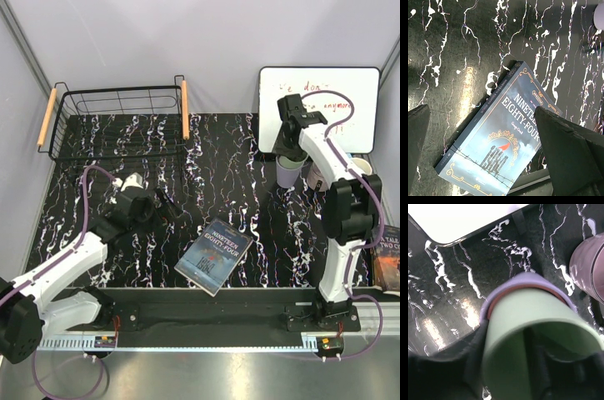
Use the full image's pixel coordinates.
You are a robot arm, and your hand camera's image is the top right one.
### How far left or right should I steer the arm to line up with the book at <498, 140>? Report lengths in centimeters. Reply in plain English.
That's 2.3 cm right.

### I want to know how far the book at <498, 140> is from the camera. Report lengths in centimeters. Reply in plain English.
Close to 28.9 cm.

